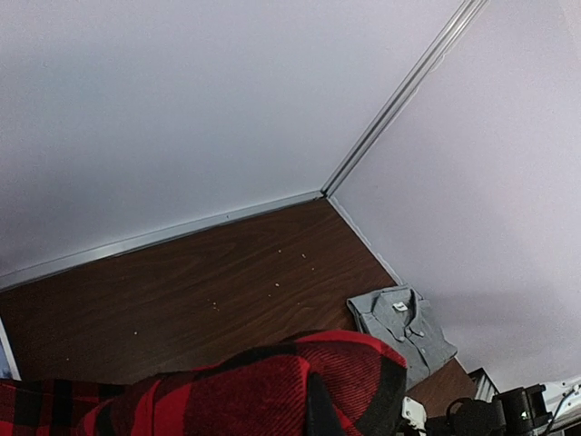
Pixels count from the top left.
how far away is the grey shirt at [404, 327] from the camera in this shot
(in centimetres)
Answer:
About 63.9 cm
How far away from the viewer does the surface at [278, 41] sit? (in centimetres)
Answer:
About 36.4 cm
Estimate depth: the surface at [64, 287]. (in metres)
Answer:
About 0.363 m
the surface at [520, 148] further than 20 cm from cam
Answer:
Yes
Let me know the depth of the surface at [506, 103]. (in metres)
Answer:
About 0.540 m
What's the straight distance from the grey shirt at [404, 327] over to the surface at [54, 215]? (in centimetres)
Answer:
About 69.8 cm
